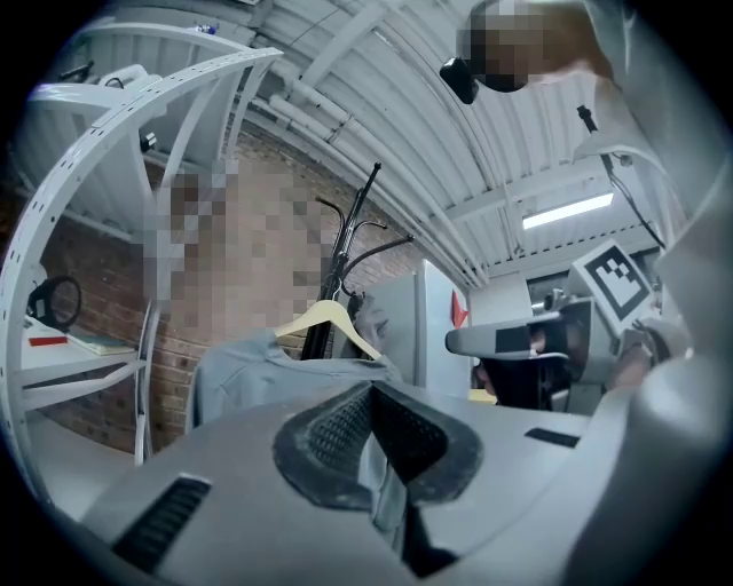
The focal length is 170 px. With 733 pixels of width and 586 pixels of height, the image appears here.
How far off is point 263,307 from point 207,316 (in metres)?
0.260

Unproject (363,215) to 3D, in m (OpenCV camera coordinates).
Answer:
(-0.047, -0.681, 1.426)

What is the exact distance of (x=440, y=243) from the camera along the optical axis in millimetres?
2075

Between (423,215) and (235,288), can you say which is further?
(423,215)

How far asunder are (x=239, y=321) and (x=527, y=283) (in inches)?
156.78

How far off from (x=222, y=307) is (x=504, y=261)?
3938 millimetres

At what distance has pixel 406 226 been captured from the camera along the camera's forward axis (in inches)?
74.34

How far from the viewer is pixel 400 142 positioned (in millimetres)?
1268

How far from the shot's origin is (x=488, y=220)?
1978 mm

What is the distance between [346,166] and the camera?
1179 mm

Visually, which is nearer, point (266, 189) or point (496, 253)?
point (266, 189)

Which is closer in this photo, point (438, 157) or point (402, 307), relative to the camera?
point (402, 307)

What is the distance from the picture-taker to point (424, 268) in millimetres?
612

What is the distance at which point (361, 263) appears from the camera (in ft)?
4.211

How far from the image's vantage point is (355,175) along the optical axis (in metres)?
1.308

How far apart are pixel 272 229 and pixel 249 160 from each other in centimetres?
51.5

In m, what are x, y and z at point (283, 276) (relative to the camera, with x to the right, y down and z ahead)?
(-0.453, -0.092, 0.858)
